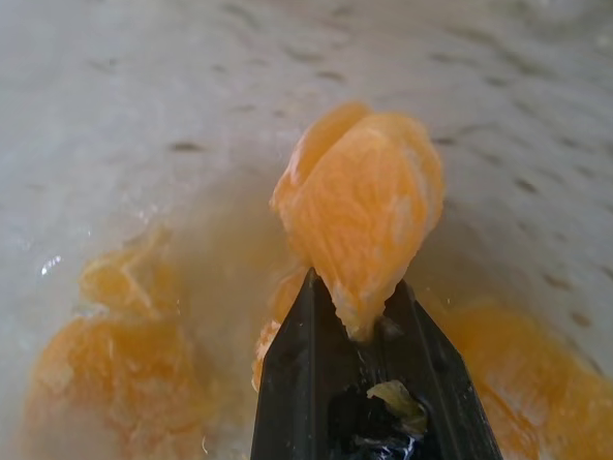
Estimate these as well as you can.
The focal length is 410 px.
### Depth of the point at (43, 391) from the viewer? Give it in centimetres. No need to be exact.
10

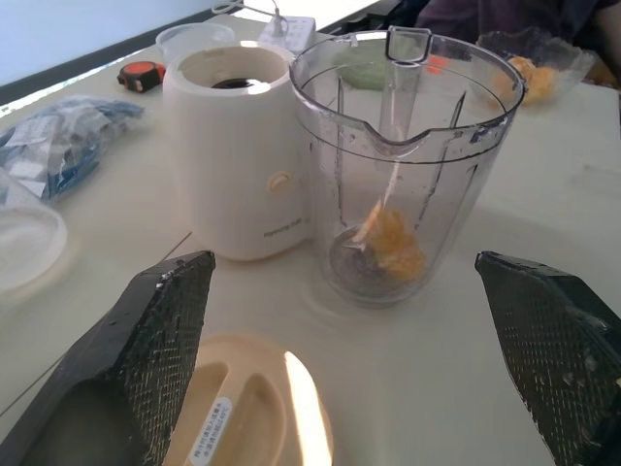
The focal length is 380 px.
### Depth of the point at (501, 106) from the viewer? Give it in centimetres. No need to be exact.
22

